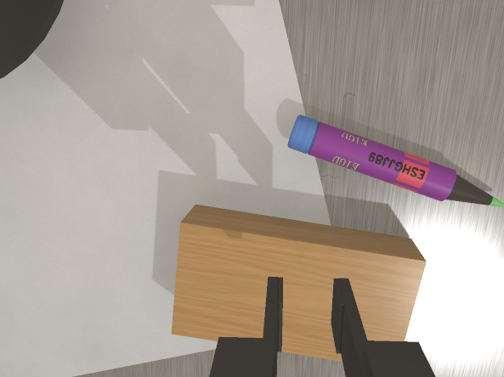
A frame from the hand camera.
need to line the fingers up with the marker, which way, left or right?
right
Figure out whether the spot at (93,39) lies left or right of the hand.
left
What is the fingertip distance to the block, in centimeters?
3.5 cm
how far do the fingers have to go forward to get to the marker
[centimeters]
4.8 cm
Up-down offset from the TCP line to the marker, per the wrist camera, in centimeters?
4.2 cm up
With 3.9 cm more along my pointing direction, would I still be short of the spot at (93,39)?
yes
